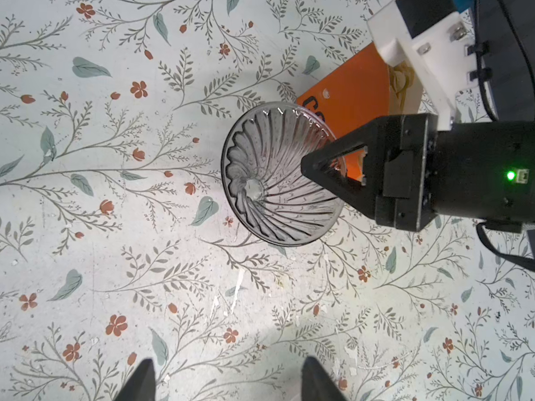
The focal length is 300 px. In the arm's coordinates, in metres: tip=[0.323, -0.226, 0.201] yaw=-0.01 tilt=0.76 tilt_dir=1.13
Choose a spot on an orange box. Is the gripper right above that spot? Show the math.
Orange box: at (346, 96)
Where the gripper would land: (142, 311)
Error right in the picture: about 0.177 m
Error up in the picture: about 0.190 m
Picture right, in the arm's axes = (cos(yaw), sin(yaw)) = (cos(-0.01), sin(-0.01)) = (1.000, -0.010)
Picture up, in the arm's axes = (-sin(yaw), cos(yaw)) = (0.010, 1.000)
Move = error right * picture right + error up * picture up = 0.177 * (1.000, -0.010) + 0.190 * (0.010, 1.000) = (0.179, 0.188) m
Target = tip + move = (0.323, -0.226) + (0.179, 0.188) = (0.502, -0.038) m
Distance to move = sqrt(0.179^2 + 0.188^2) = 0.260 m
Lined up (within 0.02 m)? 0.260 >= 0.02, so no
